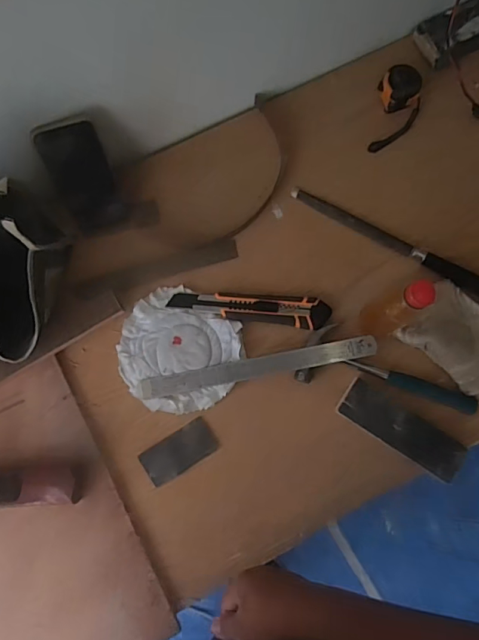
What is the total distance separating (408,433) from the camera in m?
0.636

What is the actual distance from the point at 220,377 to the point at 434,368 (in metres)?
0.306

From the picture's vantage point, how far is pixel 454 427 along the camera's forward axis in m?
0.666

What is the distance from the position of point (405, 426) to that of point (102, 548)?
1.429 feet

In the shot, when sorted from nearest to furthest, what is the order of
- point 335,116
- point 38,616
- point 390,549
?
point 38,616, point 335,116, point 390,549

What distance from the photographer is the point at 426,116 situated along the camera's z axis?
2.400 feet

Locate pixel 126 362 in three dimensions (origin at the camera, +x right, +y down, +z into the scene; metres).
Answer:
(-0.161, 0.060, 0.665)

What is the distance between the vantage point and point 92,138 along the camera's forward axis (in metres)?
0.599

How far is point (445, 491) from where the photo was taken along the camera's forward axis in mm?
1257

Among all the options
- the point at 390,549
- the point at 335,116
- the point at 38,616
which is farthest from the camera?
the point at 390,549

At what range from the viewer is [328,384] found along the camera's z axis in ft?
2.142

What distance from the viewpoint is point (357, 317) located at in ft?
2.226

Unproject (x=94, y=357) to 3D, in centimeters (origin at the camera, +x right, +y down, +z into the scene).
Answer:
(-20.8, 5.5, 67.2)

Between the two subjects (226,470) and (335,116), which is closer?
(226,470)

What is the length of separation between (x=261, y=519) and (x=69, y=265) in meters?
0.450

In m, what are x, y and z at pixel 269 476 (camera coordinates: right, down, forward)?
(0.042, 0.217, 0.649)

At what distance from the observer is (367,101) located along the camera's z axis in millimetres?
746

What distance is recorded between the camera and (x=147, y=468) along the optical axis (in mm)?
639

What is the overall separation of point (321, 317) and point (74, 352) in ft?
1.173

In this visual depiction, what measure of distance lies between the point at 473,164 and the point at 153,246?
0.501 m

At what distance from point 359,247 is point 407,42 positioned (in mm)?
359

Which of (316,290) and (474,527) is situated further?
(474,527)

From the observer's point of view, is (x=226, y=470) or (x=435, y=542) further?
(x=435, y=542)
